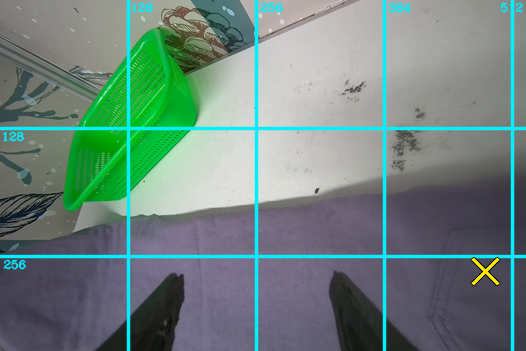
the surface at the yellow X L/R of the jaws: Right
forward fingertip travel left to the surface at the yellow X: 4.6 cm
